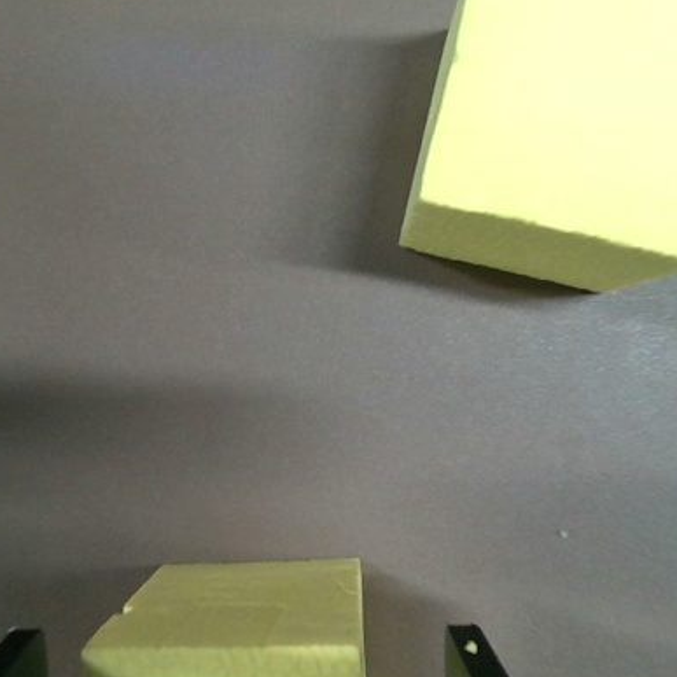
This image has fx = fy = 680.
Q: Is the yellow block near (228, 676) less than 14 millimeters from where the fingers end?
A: no
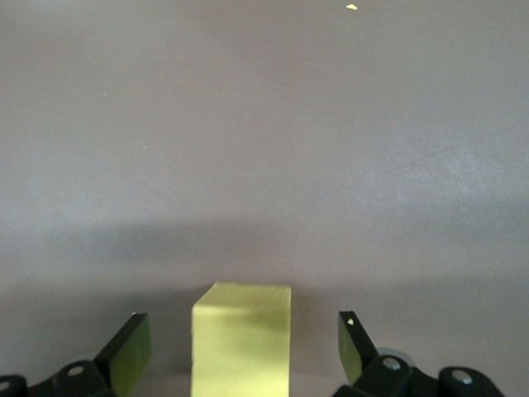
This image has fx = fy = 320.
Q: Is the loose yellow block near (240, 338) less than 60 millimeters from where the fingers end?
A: yes
